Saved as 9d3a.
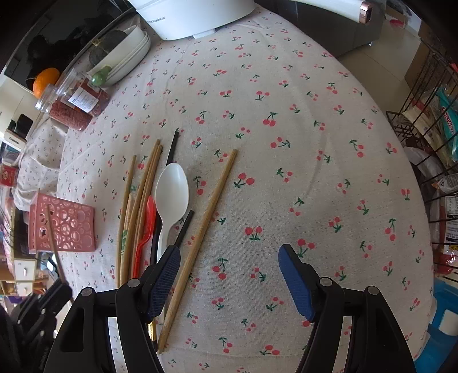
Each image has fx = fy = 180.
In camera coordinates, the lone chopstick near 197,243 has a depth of 147 millimetres.
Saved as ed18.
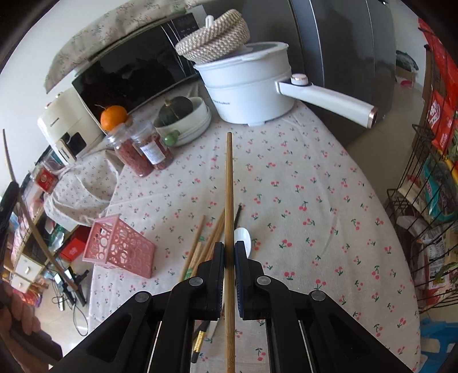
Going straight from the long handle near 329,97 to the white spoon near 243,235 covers 274 millimetres.
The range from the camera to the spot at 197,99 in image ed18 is 425 millimetres.
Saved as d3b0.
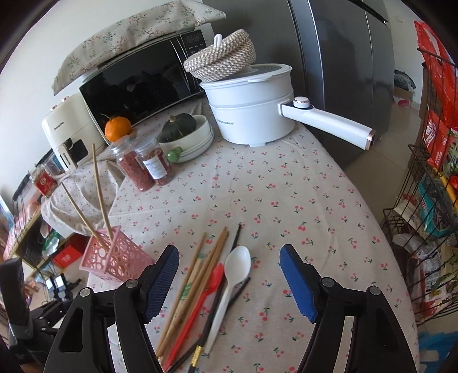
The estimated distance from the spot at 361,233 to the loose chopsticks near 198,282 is 259 millimetres.
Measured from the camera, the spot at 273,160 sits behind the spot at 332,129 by 115 millimetres.
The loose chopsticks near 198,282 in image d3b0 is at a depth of 234 millimetres.
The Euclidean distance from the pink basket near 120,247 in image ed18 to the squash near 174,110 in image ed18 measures 343 millimetres.
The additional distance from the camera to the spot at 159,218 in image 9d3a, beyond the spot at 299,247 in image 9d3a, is 35 millimetres.
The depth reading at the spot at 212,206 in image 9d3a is 150 millimetres.
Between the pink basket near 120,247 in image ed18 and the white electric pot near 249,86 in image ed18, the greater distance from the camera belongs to the white electric pot.
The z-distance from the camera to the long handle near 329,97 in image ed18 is 232 millimetres.
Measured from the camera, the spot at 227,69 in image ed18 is 278 millimetres away.
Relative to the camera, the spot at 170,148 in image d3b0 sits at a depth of 406 millimetres.
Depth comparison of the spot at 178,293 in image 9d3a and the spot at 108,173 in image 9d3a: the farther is the spot at 108,173 in image 9d3a.
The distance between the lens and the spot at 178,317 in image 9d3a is 142 millimetres.
